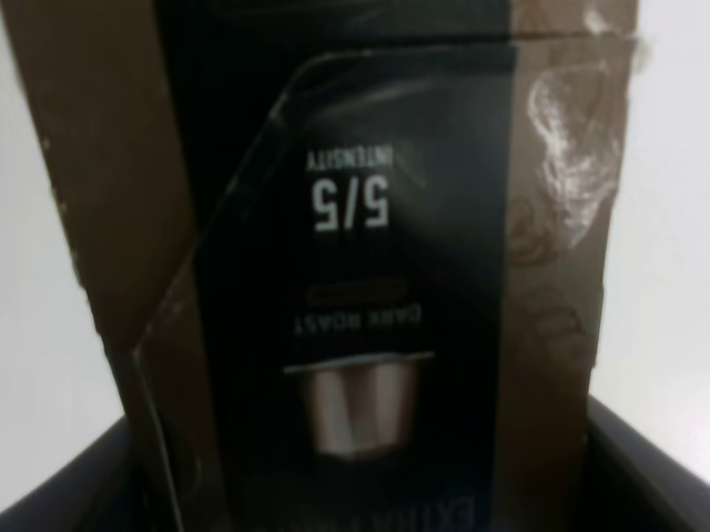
Q: depth from camera for the carton @ [356, 278]
A: 8.9 cm
Q: For this image, determine the depth of point [692, 502].
A: 8.3 cm
Q: depth from camera for point [321, 402]
A: 9.5 cm
Q: What's the camera depth reading for point [83, 155]?
A: 8.1 cm
Q: what depth is point [347, 174] at
A: 8.4 cm
